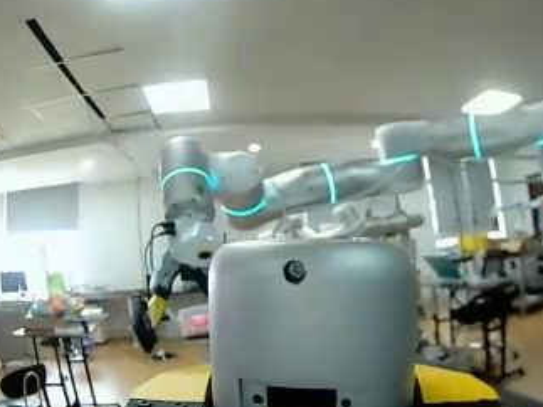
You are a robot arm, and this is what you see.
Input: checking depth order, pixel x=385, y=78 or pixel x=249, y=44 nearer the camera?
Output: Pixel x=249, y=44.
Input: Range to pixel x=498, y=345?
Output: Approximately 2.15 meters.
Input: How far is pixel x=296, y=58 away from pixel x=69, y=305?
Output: Approximately 2.52 meters.
